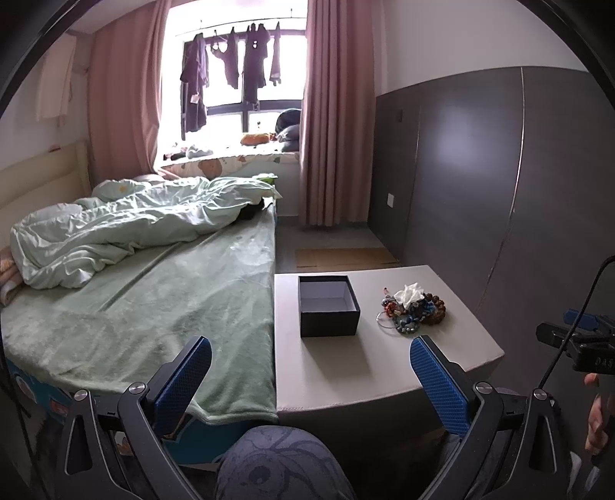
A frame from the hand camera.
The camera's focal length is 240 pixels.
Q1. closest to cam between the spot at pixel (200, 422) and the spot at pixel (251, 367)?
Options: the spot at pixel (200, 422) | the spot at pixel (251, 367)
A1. the spot at pixel (200, 422)

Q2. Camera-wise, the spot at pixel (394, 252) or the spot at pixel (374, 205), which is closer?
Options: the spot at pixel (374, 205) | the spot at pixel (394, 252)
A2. the spot at pixel (394, 252)

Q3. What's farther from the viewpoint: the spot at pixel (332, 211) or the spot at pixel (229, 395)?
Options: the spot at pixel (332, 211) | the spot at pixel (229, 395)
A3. the spot at pixel (332, 211)

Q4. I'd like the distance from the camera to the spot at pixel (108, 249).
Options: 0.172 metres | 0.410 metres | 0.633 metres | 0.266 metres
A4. 0.633 metres

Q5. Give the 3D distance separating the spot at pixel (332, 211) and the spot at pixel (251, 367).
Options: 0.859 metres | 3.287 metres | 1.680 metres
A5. 1.680 metres

